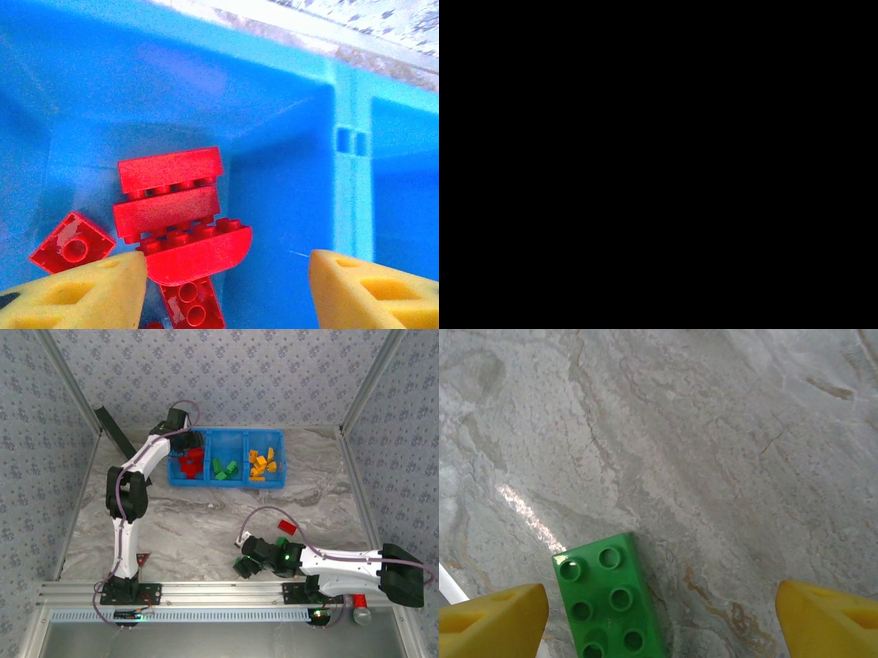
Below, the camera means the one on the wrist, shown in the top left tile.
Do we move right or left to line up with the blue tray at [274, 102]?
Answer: right
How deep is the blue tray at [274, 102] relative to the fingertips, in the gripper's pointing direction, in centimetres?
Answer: 7 centimetres
